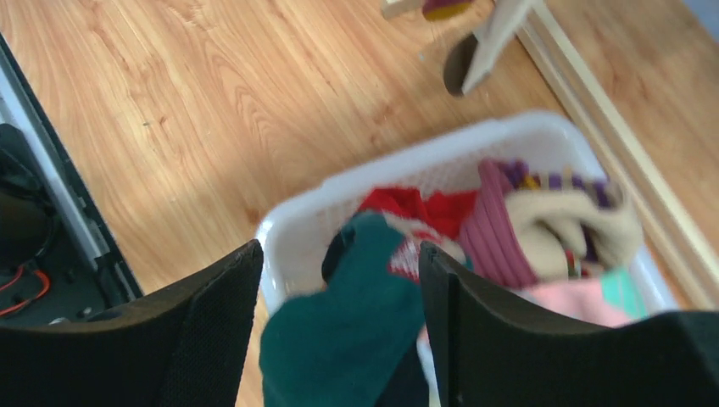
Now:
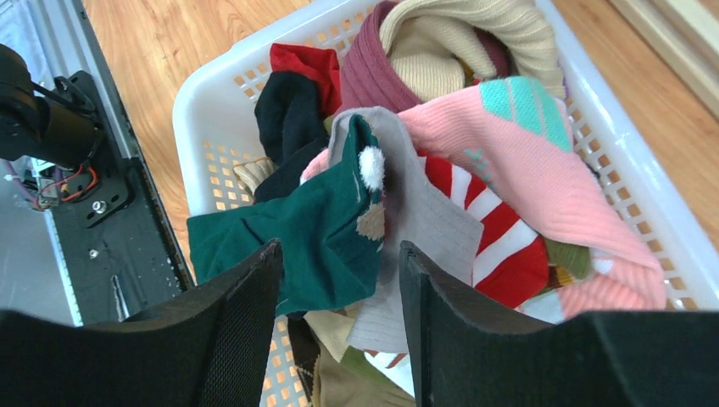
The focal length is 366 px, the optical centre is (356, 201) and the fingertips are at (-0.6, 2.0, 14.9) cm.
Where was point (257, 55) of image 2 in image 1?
[349, 194]
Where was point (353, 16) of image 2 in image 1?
[442, 165]
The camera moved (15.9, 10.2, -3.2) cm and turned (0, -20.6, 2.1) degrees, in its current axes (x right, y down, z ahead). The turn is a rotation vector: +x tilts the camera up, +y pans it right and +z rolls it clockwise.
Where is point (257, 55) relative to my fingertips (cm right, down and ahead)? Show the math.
Match in image 1: (349, 194)
Lens distortion: small
Without the rotation = (349, 194) rotated by (0, 20.6, -2.1) degrees = (485, 191)
Parallax in x = 485 - 257 = 228 px
Pixels from centre = 485 - 356 = 129 px
Depth = (focal length * move right - pixels from centre * move ahead) / parallax = (366 * 15.9 - 129 * (-3.2)) / 228 = (5819.4 - (-412.8)) / 228 = 6232.2 / 228 = 27.3 cm
Right of the camera = (x - centre x) * depth / focal length = (257 - 356) * 27.3 / 366 = -7.4 cm
Down from the camera = (y - centre y) * depth / focal length = (55 - 201) * 27.3 / 366 = -10.9 cm
From the fingertips = (right, down, depth) - fingertips = (-7.4, -10.9, 27.3) - (-0.6, 2.0, 14.9) = (-6.8, -12.9, 12.4) cm
Would closing now pinch that exact spot? no
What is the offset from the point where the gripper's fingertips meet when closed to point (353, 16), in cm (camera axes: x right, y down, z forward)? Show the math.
Match in image 1: (442, 165)
Lens distortion: small
Without the rotation = (442, 165) rotated by (0, 20.6, -2.1) degrees = (599, 152)
Parallax in x = 599 - 353 = 246 px
Pixels from centre = 599 - 356 = 243 px
Depth = (focal length * move right - pixels from centre * move ahead) / parallax = (366 * 15.9 - 243 * (-3.2)) / 246 = (5819.4 - (-777.6)) / 246 = 6597 / 246 = 26.8 cm
Right of the camera ~ -0.2 cm
Down from the camera ~ -13.7 cm
From the fingertips = (right, down, depth) - fingertips = (-0.2, -13.7, 26.8) - (-0.6, 2.0, 14.9) = (0.4, -15.7, 11.9) cm
Would closing now pinch that exact spot? no
